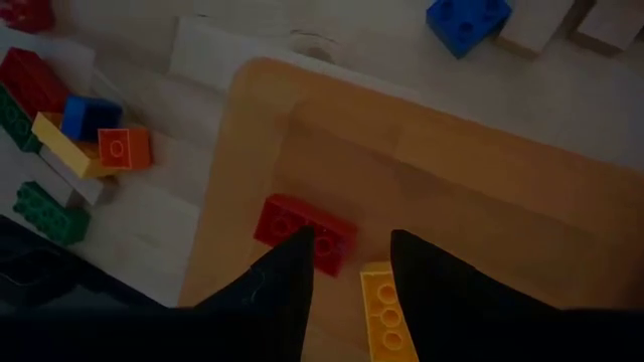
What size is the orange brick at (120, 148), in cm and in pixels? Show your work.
Real span: about 3.7 cm
Endpoints: (100, 149), (149, 148)
Span in the image = sqrt((149 - 100)^2 + (149 - 148)^2) = 49 px
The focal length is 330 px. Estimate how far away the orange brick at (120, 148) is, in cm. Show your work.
Depth = focal length * real span / span in the image = 330 * 3.7 / 49 = 24.9 cm
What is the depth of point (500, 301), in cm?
6.1
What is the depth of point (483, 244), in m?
0.212
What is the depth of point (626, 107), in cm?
18.2
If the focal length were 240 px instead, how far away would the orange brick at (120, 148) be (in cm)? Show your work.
Depth = focal length * real span / span in the image = 240 * 3.7 / 49 = 18.1 cm
